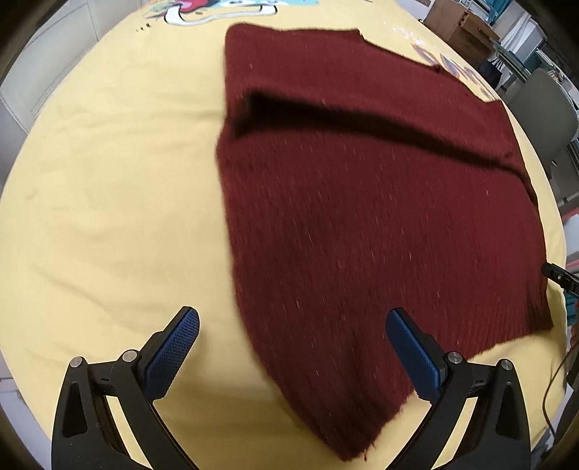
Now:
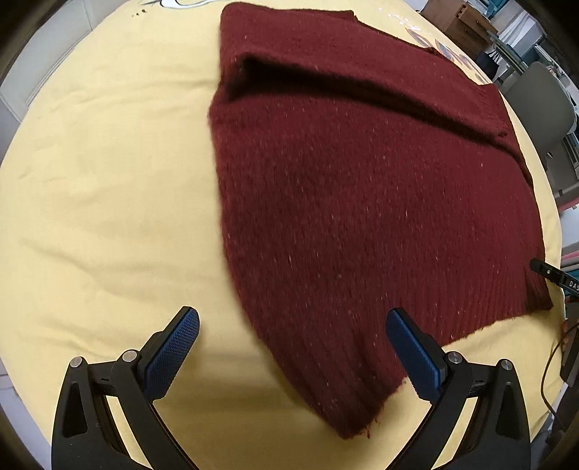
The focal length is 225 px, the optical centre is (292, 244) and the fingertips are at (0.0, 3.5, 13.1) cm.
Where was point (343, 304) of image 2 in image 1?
[347, 343]
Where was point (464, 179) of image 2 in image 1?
[469, 211]
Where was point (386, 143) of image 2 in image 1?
[393, 181]
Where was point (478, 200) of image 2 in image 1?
[482, 231]
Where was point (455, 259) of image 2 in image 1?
[457, 293]
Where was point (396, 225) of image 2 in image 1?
[399, 267]
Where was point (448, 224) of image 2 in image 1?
[451, 261]
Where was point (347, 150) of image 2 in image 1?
[354, 193]
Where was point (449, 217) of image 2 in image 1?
[453, 254]
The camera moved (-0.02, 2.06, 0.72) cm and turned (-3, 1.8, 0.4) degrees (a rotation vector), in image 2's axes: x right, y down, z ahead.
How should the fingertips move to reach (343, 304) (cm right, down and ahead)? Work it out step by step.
Match in image 1: (347, 343)
Lens distortion: too large to triangulate
Depth ≈ 12.1 cm
Right of the camera ≈ 2.9 cm
Down from the camera ≈ 3.4 cm
Offset = (right, down, depth) - fingertips = (2.9, 3.4, 12.1) - (0.0, 3.5, 13.1) = (2.9, -0.1, -1.0) cm
Would closing now pinch that exact spot? maybe
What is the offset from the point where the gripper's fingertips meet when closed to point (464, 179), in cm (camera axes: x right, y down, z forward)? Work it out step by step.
Match in image 1: (469, 211)
Lens distortion: too large to triangulate
Depth ≈ 16.3 cm
Right of the camera ≈ 16.7 cm
Down from the camera ≈ -6.3 cm
Offset = (right, down, depth) - fingertips = (16.7, -6.3, 16.3) - (0.0, 3.5, 13.1) = (16.7, -9.8, 3.2) cm
Would closing now pinch that exact spot? no
